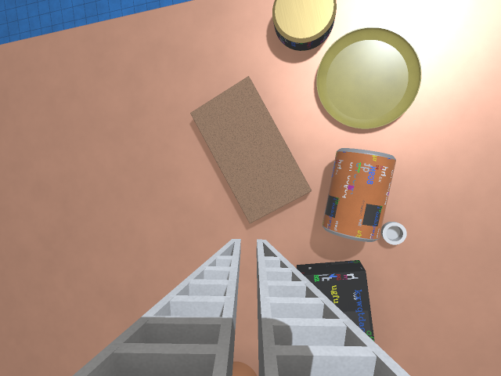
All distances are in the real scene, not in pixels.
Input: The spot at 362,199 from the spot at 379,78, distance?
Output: 7.1 inches
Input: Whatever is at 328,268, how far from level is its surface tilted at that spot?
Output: 90°
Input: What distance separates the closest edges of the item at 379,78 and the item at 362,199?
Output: 1.3 inches
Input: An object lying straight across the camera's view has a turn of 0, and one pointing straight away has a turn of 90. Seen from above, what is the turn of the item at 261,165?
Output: 61°
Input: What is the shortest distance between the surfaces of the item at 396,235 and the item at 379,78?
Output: 5.2 inches
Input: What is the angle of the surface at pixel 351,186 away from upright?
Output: 66°
